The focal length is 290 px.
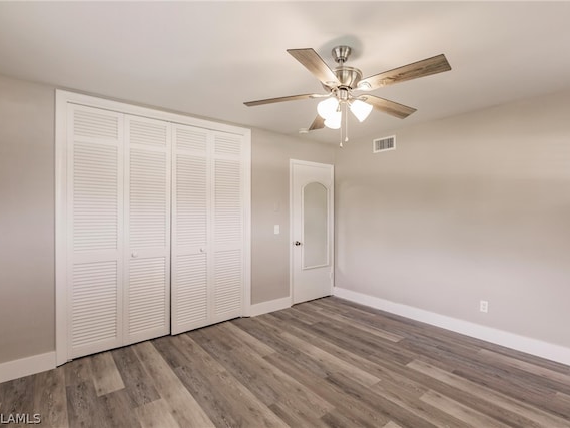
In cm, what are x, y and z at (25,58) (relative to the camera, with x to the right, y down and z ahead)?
(-193, -116, 222)

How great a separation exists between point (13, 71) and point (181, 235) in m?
1.99

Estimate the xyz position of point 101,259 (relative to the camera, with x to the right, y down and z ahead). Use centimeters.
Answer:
(-180, 44, 291)

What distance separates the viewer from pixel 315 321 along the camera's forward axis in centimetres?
373

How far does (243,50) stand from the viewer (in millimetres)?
2084

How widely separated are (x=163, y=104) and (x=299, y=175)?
2.07 m

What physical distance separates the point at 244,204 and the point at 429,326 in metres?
2.75

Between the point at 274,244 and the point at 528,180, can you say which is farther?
the point at 274,244

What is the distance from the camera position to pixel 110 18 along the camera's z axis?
177 centimetres

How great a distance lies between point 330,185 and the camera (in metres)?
4.83

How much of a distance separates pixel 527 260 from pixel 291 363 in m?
2.54

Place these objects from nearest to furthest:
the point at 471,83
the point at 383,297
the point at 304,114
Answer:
1. the point at 471,83
2. the point at 304,114
3. the point at 383,297

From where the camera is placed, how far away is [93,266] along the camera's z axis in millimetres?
2867

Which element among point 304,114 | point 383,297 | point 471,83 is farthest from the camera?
point 383,297

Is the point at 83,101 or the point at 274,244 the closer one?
the point at 83,101

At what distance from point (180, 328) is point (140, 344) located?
0.43 m

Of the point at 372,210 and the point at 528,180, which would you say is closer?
the point at 528,180

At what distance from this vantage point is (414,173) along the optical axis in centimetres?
380

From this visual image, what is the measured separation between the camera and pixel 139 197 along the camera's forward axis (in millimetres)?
3125

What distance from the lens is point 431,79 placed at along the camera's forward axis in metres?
2.48

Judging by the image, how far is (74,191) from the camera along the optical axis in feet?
9.08

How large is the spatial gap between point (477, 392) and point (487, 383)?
0.20 m

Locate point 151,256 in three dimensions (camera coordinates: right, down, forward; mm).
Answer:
(-1441, 456, 3203)
